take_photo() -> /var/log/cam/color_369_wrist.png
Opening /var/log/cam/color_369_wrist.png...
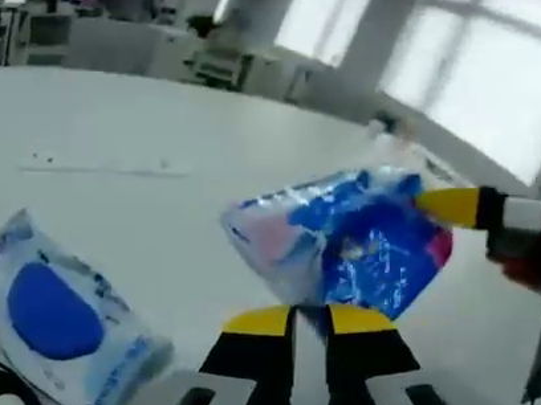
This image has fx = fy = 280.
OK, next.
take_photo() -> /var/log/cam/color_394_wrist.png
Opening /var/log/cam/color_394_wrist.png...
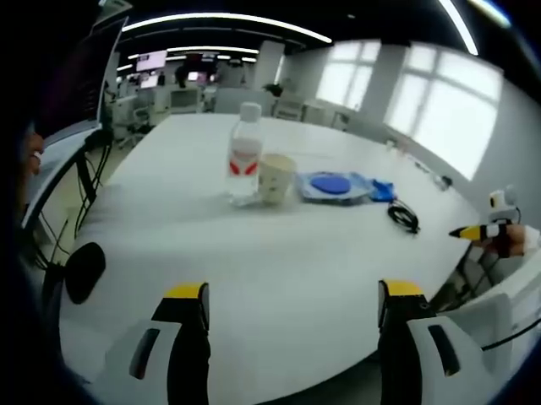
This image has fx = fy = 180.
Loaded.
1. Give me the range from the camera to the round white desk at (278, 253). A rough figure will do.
I'd say 26 cm.
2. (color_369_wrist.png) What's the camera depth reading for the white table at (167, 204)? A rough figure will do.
Looks like 37 cm.
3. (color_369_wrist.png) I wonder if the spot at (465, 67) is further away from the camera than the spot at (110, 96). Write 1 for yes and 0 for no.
1
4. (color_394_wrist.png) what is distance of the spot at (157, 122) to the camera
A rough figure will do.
261 cm.
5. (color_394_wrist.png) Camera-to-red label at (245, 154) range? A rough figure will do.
Its depth is about 26 cm.
